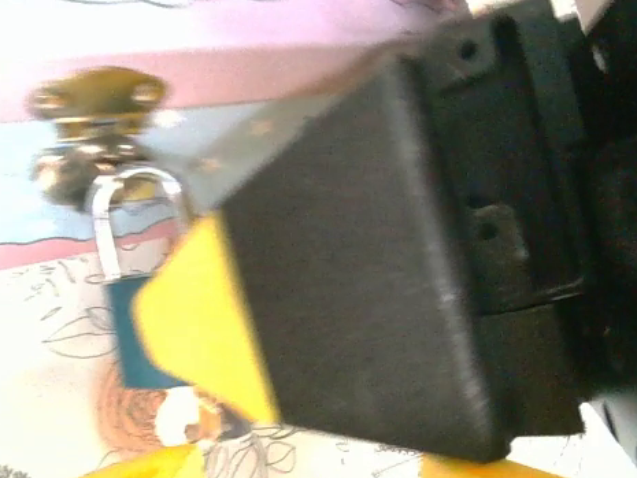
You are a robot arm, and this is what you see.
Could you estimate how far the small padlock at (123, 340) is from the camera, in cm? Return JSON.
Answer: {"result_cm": 11}
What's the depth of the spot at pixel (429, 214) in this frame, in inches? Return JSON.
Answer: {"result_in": 3}
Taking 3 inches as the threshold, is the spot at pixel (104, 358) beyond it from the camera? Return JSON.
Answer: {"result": true}
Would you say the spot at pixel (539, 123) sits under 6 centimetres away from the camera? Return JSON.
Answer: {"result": false}
